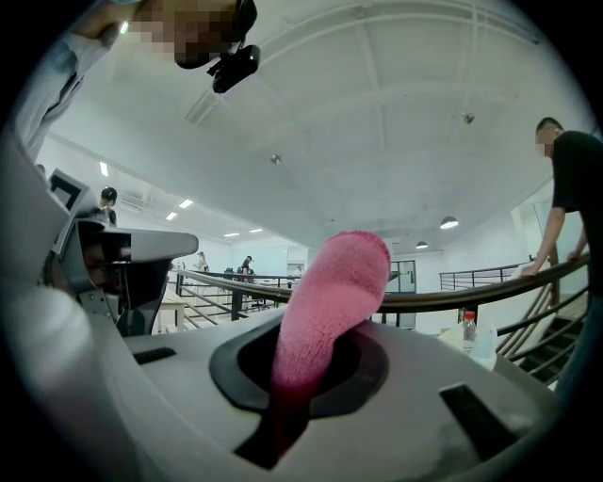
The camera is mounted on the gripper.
Of the spot at <248, 127> and the spot at <270, 147>, nearest the camera position is the spot at <248, 127>.
Between the spot at <254, 147> and the spot at <375, 136>, the one more in the foreground is the spot at <375, 136>.
Comparing how far the spot at <202, 199> and the spot at <406, 208> are from the camera, the nearer is the spot at <202, 199>.
From the lens, the spot at <405, 172> is about 2.9 m away.
A string stretched from the spot at <375, 136> to the spot at <254, 147> would measure 2.5 m.
